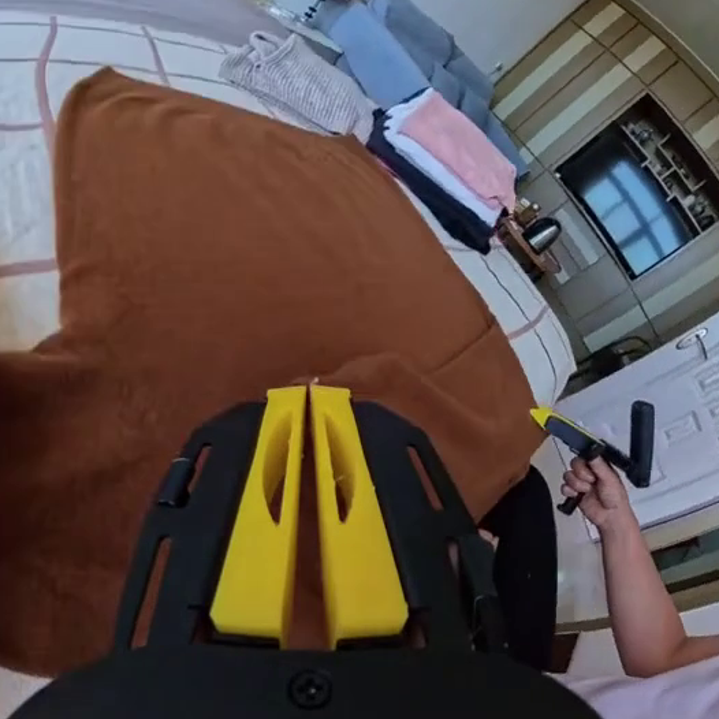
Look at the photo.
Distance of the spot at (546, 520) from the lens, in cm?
Maybe 59.4 cm.
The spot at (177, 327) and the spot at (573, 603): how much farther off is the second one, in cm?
Something like 151.3 cm.
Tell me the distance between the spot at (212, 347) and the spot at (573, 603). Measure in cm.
I get 245.6 cm.
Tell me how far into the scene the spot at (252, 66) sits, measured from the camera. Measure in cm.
Looks like 63.9 cm.
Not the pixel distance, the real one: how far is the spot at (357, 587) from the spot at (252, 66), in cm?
I get 88.9 cm.
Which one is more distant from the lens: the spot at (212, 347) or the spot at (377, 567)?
The spot at (212, 347) sits farther back.
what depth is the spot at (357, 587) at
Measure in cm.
I'd say 6.4 cm.
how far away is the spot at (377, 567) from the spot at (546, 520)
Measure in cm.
My estimate is 66.0 cm.
